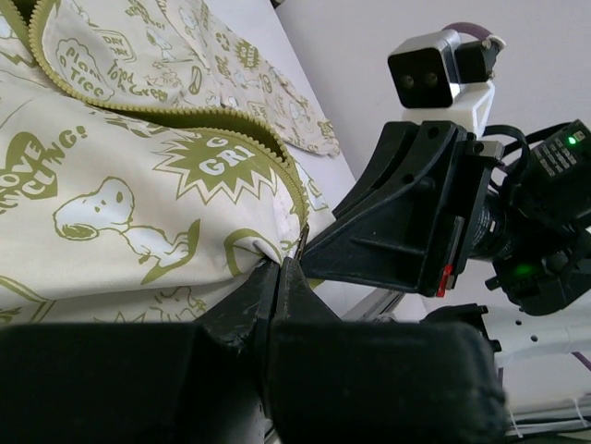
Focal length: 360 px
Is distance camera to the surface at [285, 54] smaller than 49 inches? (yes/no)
yes
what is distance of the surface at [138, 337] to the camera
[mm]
Estimated at 33 millimetres.
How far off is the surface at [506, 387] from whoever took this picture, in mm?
706 millimetres.
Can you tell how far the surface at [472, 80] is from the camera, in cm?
Roughly 23 centimetres from the viewpoint.
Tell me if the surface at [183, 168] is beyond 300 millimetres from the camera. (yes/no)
no
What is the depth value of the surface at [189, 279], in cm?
Roughly 13 centimetres from the viewpoint.
